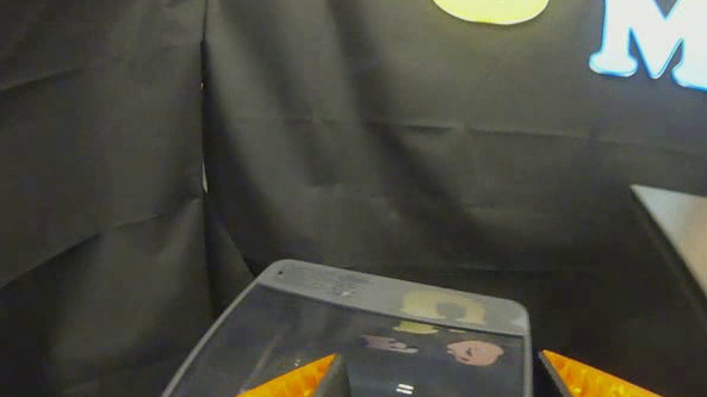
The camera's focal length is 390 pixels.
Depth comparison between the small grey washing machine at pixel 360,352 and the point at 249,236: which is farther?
The point at 249,236.

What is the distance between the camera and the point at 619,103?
71.4 cm.

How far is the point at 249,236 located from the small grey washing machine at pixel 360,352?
58.4 cm.

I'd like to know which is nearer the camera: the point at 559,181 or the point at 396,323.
The point at 396,323.

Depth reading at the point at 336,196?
90.3 cm.

